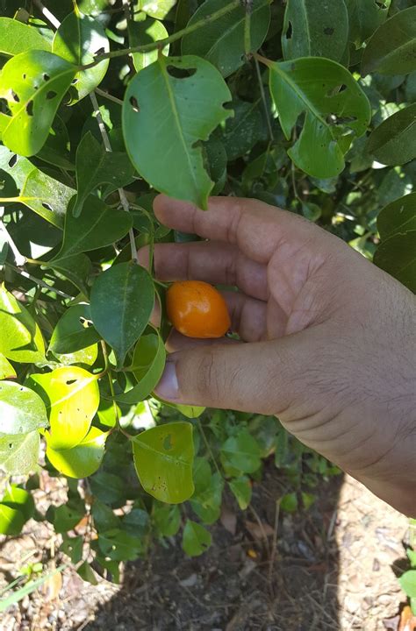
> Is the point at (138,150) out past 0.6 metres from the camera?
no
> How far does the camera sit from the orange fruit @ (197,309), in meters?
The distance between the lens and the orange fruit @ (197,309) is 0.406 metres.
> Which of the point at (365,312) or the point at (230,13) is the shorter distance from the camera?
Of the point at (365,312) and the point at (230,13), the one in front from the camera's view is the point at (230,13).
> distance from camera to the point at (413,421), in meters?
From the lens, the point at (413,421) is about 0.435 metres away.
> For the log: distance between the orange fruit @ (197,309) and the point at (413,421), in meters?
The direct distance between the orange fruit @ (197,309) and the point at (413,421) works out to 0.126 metres.
